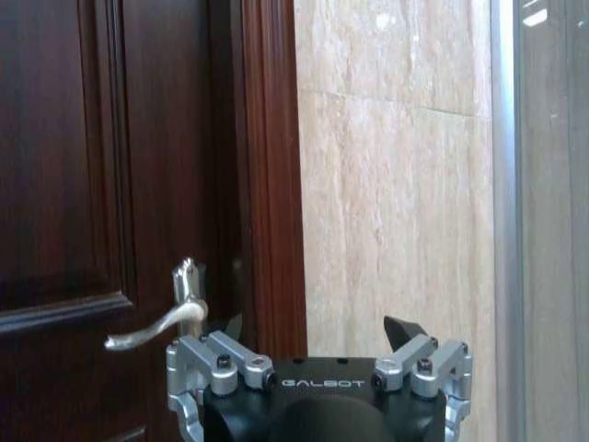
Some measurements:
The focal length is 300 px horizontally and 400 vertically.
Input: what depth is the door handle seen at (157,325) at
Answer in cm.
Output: 36.6
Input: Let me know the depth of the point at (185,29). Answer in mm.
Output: 415
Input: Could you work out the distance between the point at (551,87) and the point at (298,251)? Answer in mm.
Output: 586
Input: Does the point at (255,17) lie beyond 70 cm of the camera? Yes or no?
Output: No
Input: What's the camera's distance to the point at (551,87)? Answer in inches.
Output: 23.0
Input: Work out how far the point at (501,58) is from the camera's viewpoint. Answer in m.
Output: 0.621
